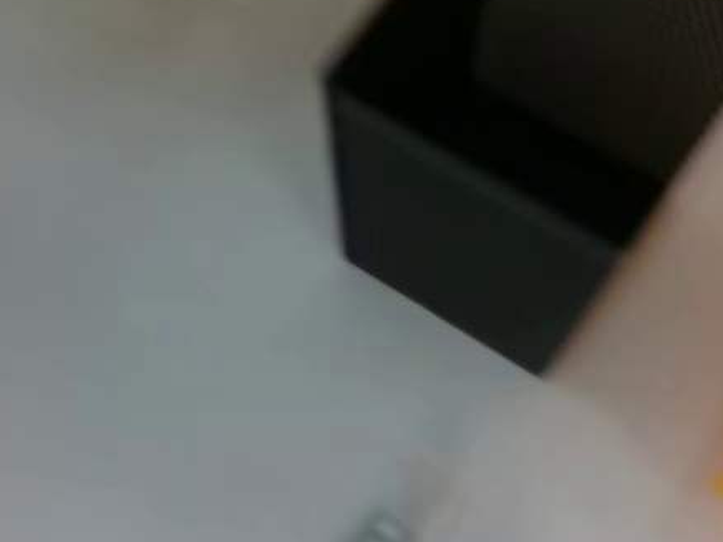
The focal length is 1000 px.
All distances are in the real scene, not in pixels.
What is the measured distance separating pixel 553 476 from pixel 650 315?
0.181 ft

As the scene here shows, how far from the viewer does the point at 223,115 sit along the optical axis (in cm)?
31.4

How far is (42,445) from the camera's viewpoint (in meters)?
0.278

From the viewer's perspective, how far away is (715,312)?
290 mm

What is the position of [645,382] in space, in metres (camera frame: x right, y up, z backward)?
(0.080, -0.031, -0.283)

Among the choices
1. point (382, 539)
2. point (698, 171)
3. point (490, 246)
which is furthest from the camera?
point (698, 171)

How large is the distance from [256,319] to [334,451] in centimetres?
4.5

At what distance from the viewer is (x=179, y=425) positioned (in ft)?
0.919

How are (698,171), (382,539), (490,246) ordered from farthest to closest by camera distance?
(698,171) > (382,539) > (490,246)

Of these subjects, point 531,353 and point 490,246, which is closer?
point 490,246

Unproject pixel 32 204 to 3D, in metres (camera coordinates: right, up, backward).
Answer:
(-0.099, 0.020, -0.304)

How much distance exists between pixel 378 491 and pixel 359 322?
4.9 cm

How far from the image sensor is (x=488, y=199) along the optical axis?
197mm

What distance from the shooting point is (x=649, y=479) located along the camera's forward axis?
0.274m

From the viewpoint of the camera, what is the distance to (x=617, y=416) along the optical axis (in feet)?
0.917

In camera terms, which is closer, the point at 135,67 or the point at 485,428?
the point at 485,428

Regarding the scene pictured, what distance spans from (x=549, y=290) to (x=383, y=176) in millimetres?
44

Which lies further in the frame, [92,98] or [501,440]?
[92,98]

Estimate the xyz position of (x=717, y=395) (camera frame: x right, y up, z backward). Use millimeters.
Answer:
(99, -35, -281)

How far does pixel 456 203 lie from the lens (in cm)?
20.8

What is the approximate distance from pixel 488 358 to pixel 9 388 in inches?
5.39

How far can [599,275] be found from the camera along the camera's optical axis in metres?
0.199

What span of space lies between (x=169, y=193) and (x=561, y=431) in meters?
0.135
